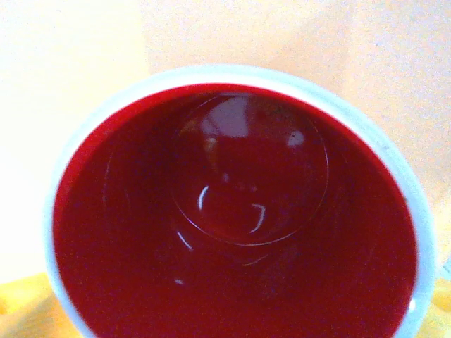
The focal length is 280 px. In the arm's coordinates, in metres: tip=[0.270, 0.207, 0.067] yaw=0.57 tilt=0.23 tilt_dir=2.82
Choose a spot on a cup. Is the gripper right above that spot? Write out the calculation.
Cup: pixel (239, 211)
Going straight down, the gripper lands at: (238, 220)
Gap right in the picture ≈ 0.000 m
Gap up in the picture ≈ 0.004 m
Picture right, in the arm's axes = (cos(yaw), sin(yaw)) = (cos(0.57), sin(0.57)) = (0.842, 0.540)
Picture up, in the arm's axes = (-sin(yaw), cos(yaw)) = (-0.540, 0.842)
Move = gap right · picture right + gap up · picture up = 0.000 · (0.842, 0.540) + 0.004 · (-0.540, 0.842) = (-0.002, 0.003) m
Target = tip + move = (0.270, 0.207) + (-0.002, 0.003) = (0.268, 0.210) m
Distance to move = √((-0.002)² + 0.003²) = 0.004 m
Lined up (within 0.02 m)? 0.004 < 0.02, so yes
